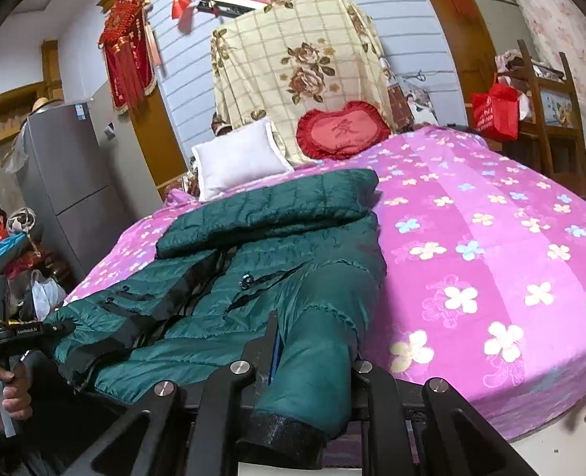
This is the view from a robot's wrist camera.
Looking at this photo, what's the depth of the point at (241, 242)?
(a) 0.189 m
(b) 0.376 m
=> (b)
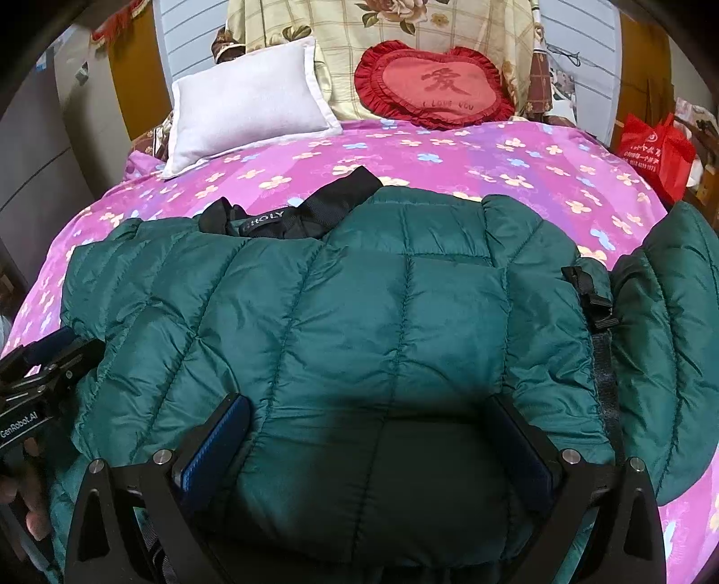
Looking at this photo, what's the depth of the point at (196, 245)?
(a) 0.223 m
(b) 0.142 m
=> (b)
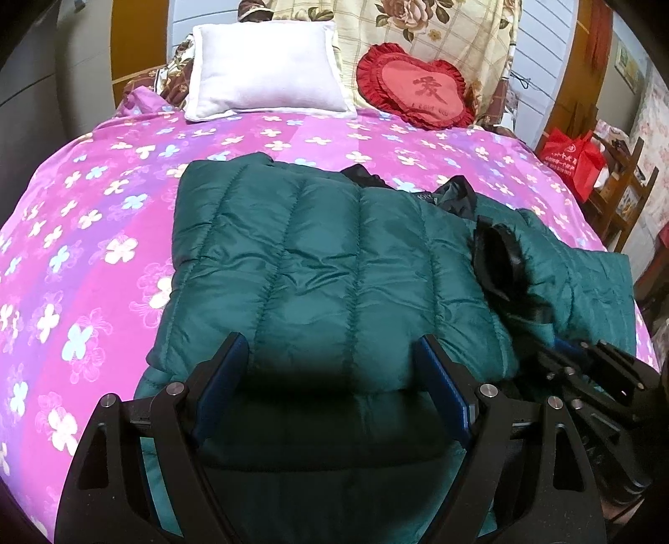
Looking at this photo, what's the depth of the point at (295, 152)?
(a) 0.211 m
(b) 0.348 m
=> (b)
